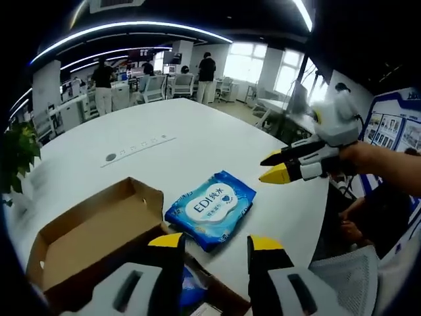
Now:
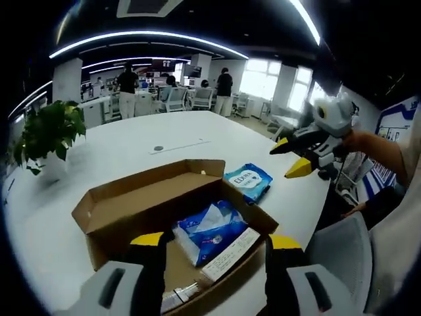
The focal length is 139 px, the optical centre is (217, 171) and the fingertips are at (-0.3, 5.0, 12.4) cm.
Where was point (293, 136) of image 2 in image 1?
[288, 147]
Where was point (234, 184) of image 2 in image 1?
[192, 214]
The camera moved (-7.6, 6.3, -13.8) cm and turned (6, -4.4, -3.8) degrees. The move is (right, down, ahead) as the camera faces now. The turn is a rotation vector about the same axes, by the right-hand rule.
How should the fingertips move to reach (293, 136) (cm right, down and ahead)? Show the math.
Match in image 1: (288, 147)
Lens distortion: too large to triangulate
Depth ≈ 24.9 cm
Right of the camera ≈ 15.8 cm
Down from the camera ≈ -7.3 cm
From the fingertips = (right, down, depth) - fingertips = (15.8, -7.3, 24.9) - (-0.3, 5.0, 12.4) = (16.1, -12.3, 12.5) cm
Is that point where the fingertips would close? no
